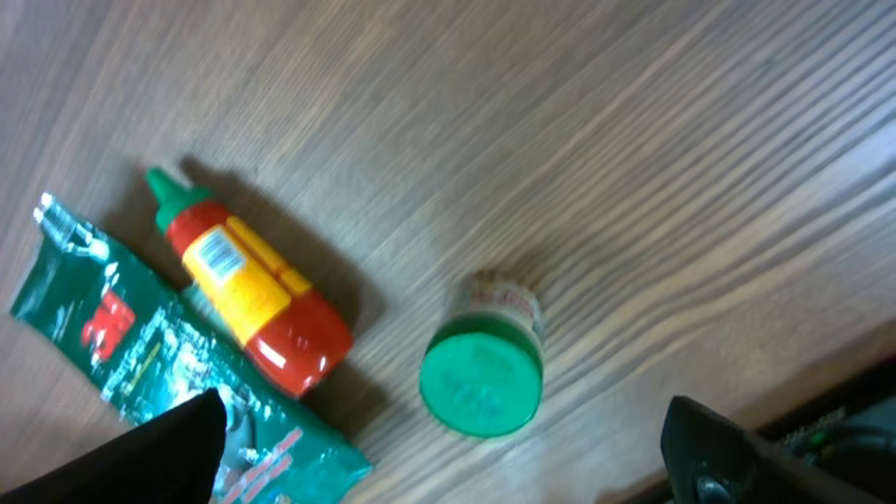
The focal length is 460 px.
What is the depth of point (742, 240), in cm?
26.7
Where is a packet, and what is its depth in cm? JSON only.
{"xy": [144, 347], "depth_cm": 32.9}
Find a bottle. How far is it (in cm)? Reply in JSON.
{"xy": [287, 328], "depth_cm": 28.7}
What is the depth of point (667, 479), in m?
0.33
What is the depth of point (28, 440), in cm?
47.0
